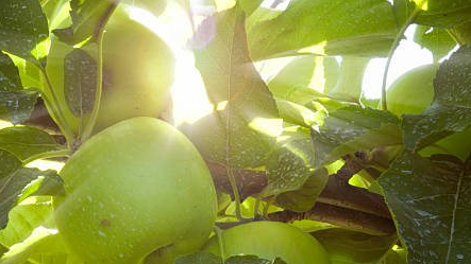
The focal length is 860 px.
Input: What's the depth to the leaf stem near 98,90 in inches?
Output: 16.1 in
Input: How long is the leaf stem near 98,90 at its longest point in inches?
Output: 2.2 in
